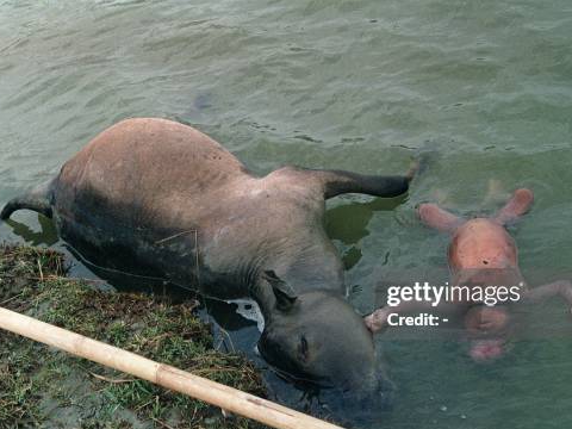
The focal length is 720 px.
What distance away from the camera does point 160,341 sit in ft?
17.4

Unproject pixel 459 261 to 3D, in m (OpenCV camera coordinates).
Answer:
(1.34, 0.36, 5.52)

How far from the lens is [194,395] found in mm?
4397

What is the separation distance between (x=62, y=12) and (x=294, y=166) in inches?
305

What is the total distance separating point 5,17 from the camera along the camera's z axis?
13.1m

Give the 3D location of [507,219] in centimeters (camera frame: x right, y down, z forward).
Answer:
(185, 4, 596)

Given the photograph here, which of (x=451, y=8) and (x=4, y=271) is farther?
(x=451, y=8)

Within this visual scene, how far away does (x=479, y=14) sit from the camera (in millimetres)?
8946

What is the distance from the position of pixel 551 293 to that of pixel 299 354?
1.98 metres

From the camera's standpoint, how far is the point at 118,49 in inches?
427

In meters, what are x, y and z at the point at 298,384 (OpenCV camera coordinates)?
(0.09, 1.16, 4.90)

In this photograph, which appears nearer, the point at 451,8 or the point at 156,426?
the point at 156,426

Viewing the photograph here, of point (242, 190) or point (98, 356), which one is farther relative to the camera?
point (242, 190)

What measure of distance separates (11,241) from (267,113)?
3125 millimetres

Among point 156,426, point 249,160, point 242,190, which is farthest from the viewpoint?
point 249,160

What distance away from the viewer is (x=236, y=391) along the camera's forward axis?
433cm

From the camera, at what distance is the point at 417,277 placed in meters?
5.74

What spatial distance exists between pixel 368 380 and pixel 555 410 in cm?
119

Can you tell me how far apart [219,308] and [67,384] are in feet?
4.50

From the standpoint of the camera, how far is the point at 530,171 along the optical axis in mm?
6527

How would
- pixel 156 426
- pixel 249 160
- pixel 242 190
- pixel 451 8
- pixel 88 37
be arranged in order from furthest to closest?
pixel 88 37 > pixel 451 8 > pixel 249 160 > pixel 242 190 > pixel 156 426

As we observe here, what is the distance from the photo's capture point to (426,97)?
7.92 metres

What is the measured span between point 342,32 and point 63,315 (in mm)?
5492
